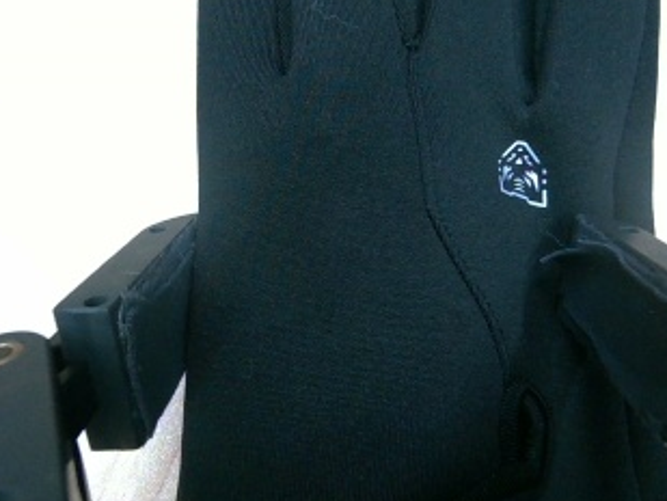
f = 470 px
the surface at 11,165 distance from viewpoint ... 0.116 m
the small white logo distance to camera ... 0.102 m
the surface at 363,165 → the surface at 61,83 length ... 0.083 m
